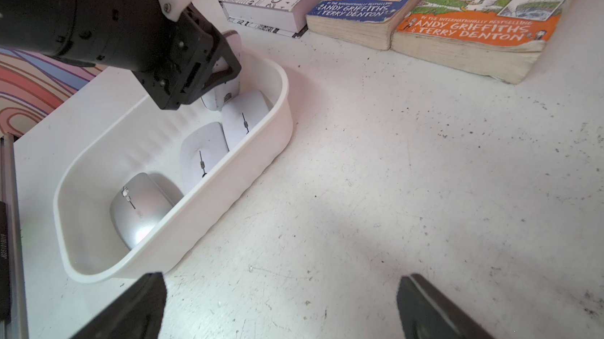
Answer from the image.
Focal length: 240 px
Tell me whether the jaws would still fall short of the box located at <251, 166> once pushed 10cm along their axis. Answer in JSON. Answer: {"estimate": true}
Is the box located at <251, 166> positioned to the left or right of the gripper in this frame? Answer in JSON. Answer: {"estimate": "left"}
